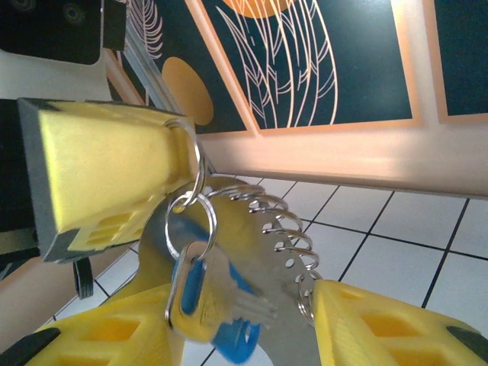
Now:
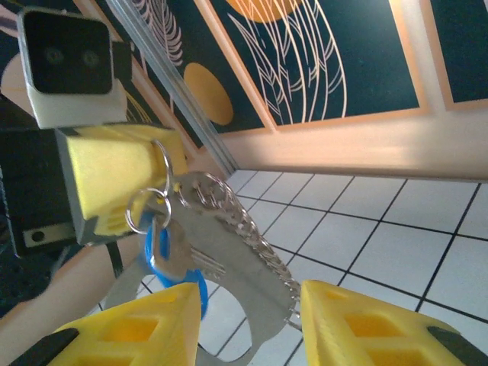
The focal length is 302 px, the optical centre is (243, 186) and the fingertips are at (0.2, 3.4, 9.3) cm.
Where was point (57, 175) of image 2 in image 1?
[17, 164]
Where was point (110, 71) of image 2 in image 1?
[99, 36]
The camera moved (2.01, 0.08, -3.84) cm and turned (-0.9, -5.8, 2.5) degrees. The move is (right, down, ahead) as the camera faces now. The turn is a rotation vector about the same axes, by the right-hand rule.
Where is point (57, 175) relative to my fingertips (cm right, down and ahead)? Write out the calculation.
In image 1: (17, 164)
Lens distortion: small
Corrected for the turn = (17, 164) rotated by (0.9, 5.8, -2.5) degrees = (61, 169)
Disparity in y = 169 - 175 = -6 px, too small to triangulate
Depth by eye ≈ 16.4 cm
Right of the camera = (x - centre x) * depth / focal length = (57 - 243) * 16.4 / 302 = -10.1 cm
Down from the camera = (y - centre y) * depth / focal length = (175 - 186) * 16.4 / 302 = -0.6 cm
Offset = (right, down, depth) - fingertips = (-10.1, -0.6, 16.4) - (0.2, 3.4, 9.3) = (-10.3, -4.0, 7.1) cm
Between the fingers? no
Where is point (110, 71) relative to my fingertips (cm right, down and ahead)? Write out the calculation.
In image 1: (99, 36)
Lens distortion: small
Corrected for the turn = (99, 36) rotated by (0.9, 5.8, -2.5) degrees = (128, 42)
Disparity in y = 42 - 71 = -29 px
Pixels from centre = 42 - 186 = -144 px
Depth = (focal length * move down - pixels from centre * move ahead) / disparity = (302 * 0.08 - (-144) * (-3.84)) / (-29) = (24.16 - 552.96) / (-29) = -528.8 / (-29) = 18.2 cm
Right of the camera = (x - centre x) * depth / focal length = (110 - 243) * 18.2 / 302 = -8.0 cm
Down from the camera = (y - centre y) * depth / focal length = (71 - 186) * 18.2 / 302 = -6.9 cm
Offset = (right, down, depth) - fingertips = (-8.0, -6.9, 18.2) - (0.2, 3.4, 9.3) = (-8.2, -10.3, 8.9) cm
Between the fingers? no
